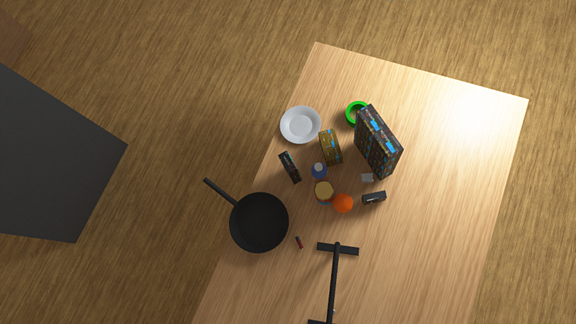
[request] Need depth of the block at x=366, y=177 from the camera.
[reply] 1.49 metres.
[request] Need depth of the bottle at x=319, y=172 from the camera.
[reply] 1.41 metres.
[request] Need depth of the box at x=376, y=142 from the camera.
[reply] 1.26 metres.
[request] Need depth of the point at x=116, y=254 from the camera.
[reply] 2.38 metres.
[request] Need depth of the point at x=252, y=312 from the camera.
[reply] 1.43 metres.
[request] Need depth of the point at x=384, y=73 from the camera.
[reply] 1.65 metres.
